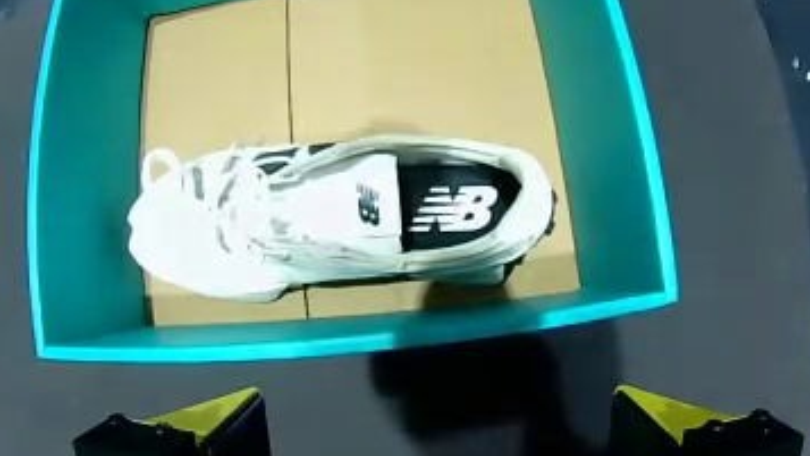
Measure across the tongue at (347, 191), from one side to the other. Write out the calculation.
Actual size ~ 4.5 cm
Opposite edges: (347, 162), (347, 243)
Size in pixels = 243 - 162 = 81 px
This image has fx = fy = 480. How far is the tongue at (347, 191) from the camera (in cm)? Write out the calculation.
Depth = focal length * actual size / size in pixels = 480 * 4.5 / 81 = 26.7 cm
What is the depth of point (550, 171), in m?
0.37
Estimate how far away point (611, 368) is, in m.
0.36
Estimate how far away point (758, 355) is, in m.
0.37
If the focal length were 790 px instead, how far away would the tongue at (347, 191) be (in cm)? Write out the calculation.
Depth = focal length * actual size / size in pixels = 790 * 4.5 / 81 = 43.9 cm
